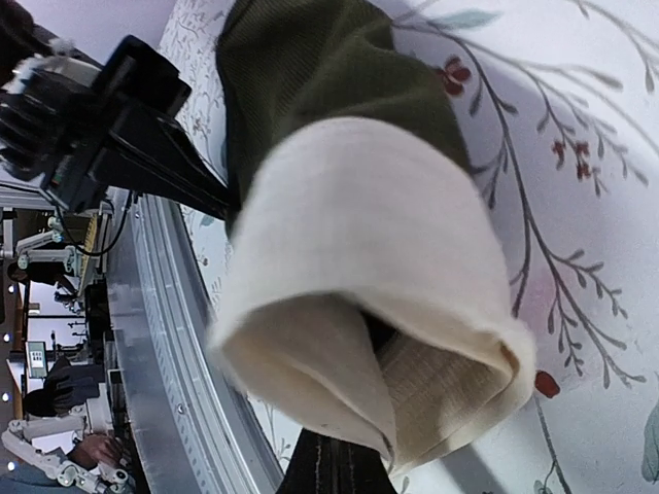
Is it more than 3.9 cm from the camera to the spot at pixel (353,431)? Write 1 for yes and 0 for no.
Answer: 1
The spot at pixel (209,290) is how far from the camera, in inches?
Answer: The camera is 9.0 in from the spot at pixel (209,290).
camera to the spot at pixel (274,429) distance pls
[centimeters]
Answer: Approximately 16.3 cm.
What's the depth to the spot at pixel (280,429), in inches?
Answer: Roughly 6.2 in.
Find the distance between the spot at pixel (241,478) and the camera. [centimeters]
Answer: About 19.4 cm from the camera.
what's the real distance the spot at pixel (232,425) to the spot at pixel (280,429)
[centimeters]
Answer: I'd say 6.7 cm.
